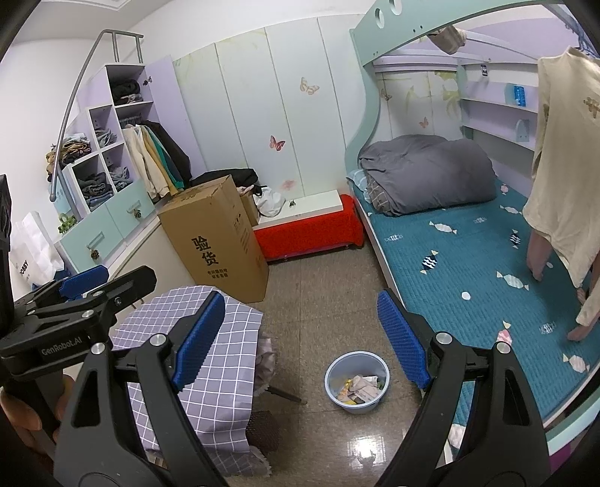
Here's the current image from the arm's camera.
camera range to the spot at pixel <339, 222>: 1.64 m
the spot at pixel <176, 341> depth value: 0.07 m
the spot at pixel <381, 80> depth: 1.41 m
lens-to-spot at pixel <342, 73> distance: 1.40 m
camera-to-spot at pixel <254, 67> distance: 1.38 m
